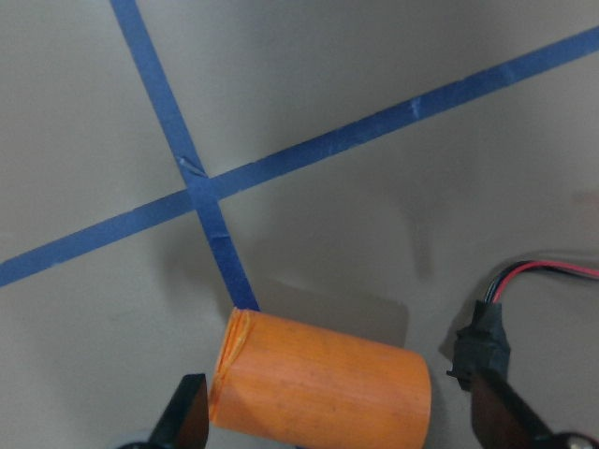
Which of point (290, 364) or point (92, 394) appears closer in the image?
point (290, 364)

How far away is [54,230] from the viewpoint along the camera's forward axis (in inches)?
7.45

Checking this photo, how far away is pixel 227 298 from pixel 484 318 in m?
0.114

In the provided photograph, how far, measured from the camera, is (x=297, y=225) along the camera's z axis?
0.193 metres

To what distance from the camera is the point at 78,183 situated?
0.187 m

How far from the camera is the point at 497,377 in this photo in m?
0.136

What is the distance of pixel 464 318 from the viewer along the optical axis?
7.91 inches

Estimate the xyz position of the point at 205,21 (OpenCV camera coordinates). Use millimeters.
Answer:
(-41, -85, 182)

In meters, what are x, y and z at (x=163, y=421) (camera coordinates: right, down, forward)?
(-0.038, 0.053, 0.116)

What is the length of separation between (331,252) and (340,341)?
0.041m

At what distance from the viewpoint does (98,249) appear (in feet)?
0.626

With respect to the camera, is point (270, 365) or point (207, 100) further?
point (207, 100)

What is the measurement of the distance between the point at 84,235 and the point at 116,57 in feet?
0.254

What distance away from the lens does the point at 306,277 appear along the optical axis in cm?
19.6

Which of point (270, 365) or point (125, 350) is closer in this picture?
point (270, 365)

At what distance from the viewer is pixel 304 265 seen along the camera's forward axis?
196 millimetres

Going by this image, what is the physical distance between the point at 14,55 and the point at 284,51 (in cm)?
11.3

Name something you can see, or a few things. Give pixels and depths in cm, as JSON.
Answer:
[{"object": "bench", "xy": [374, 112], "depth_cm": 18.8}, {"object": "plain orange cylinder", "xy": [323, 387], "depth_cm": 16.1}]
